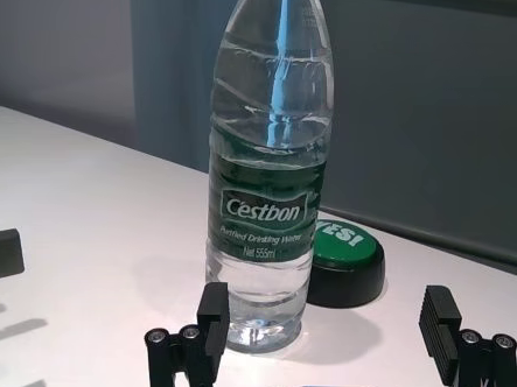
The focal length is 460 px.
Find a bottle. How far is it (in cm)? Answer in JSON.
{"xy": [270, 155], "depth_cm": 20.7}
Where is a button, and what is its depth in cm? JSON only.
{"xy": [344, 260], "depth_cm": 30.9}
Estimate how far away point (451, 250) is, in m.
0.75
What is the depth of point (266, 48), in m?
0.19
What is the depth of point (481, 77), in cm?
65.1
